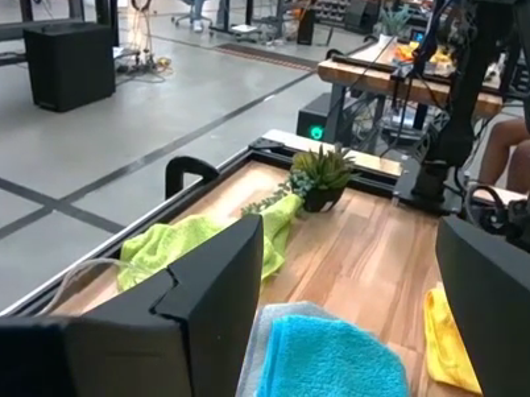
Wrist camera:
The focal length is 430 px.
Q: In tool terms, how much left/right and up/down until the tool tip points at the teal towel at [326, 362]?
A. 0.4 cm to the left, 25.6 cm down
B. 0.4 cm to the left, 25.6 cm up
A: A
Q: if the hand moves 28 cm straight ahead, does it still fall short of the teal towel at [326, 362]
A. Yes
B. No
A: B
